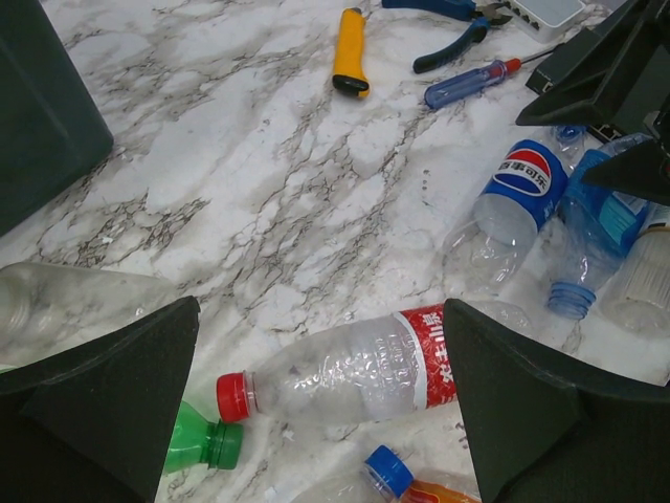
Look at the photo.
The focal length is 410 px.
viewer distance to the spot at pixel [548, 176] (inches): 13.8
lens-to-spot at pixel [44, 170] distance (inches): 12.9
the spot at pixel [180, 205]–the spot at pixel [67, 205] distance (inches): 3.9
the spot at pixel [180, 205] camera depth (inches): 14.5
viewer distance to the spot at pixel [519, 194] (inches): 13.1
